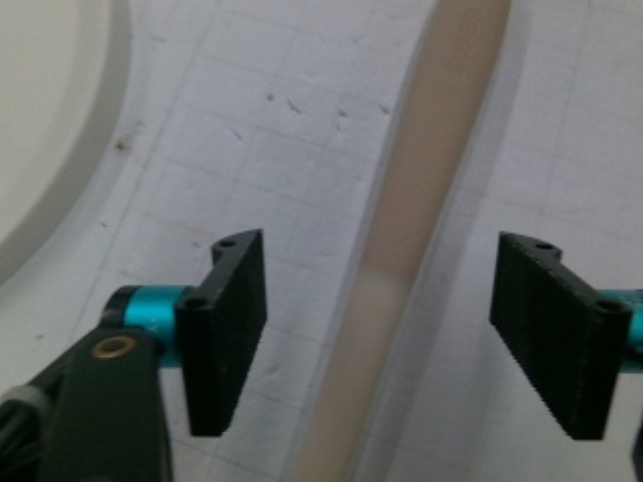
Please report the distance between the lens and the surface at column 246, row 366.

90 millimeters

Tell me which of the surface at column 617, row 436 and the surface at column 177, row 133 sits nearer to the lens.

The surface at column 617, row 436

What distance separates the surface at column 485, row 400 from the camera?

123 millimeters

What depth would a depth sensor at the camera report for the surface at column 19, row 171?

138 millimeters

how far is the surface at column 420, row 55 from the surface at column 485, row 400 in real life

107 millimeters

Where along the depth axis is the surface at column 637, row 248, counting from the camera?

129 millimeters

